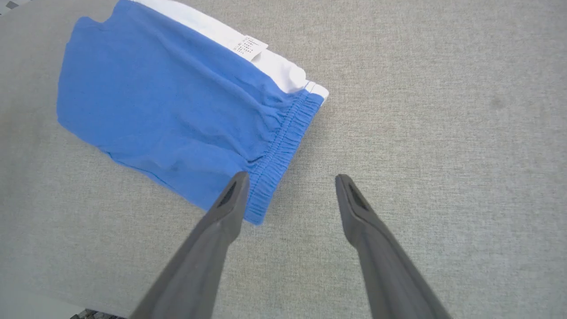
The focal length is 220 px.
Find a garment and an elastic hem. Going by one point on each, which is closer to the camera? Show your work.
Garment: at (193, 113), depth ~ 18.5 cm
Elastic hem: at (266, 174), depth ~ 14.7 cm
Depths: 14.7 < 18.5
Closer: elastic hem
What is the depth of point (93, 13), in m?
0.295
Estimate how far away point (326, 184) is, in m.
0.174
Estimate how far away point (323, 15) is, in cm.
21.5
